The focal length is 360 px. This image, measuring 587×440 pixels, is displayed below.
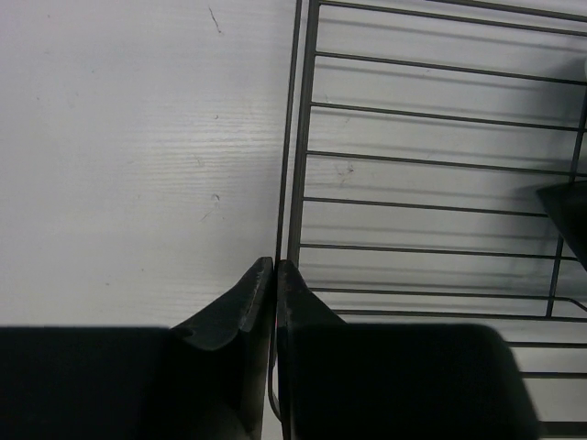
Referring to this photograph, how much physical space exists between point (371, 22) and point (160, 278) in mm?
226

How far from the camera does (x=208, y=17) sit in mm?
229

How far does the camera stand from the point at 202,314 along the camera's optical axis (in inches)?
3.45

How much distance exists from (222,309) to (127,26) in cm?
21.8

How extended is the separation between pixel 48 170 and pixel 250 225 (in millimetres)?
138

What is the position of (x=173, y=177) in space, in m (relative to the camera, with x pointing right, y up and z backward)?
(-0.078, 0.033, -0.241)

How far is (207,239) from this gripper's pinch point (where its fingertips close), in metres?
0.113

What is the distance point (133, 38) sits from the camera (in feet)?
0.745

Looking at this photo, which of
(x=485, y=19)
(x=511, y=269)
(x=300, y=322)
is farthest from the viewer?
(x=511, y=269)

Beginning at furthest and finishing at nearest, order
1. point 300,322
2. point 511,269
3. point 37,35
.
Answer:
point 511,269 → point 37,35 → point 300,322

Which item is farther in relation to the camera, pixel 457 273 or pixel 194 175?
pixel 457 273

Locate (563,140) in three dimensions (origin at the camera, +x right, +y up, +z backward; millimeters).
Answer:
(202, 63, -261)

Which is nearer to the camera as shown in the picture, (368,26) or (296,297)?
(296,297)

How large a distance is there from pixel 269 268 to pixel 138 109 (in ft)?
0.541

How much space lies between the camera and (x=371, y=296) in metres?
0.265

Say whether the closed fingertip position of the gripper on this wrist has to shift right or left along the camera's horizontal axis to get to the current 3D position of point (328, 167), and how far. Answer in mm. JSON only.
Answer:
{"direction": "right", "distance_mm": 32}

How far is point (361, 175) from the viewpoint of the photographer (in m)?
0.252

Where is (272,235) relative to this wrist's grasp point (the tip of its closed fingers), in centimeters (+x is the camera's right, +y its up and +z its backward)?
(-0.7, 1.0, -10.3)

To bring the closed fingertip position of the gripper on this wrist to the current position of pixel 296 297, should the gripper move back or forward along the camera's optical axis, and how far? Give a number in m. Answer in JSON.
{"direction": "back", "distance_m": 0.049}

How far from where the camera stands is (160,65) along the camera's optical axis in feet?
0.757

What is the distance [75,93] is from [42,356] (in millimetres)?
248

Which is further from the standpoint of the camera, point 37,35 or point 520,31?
point 520,31

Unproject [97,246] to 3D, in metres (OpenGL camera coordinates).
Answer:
(-0.132, -0.014, -0.244)

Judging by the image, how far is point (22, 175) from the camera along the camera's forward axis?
23.4 cm

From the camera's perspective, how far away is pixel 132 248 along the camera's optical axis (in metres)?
0.246

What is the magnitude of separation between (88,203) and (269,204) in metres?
0.122

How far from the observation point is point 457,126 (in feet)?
0.829
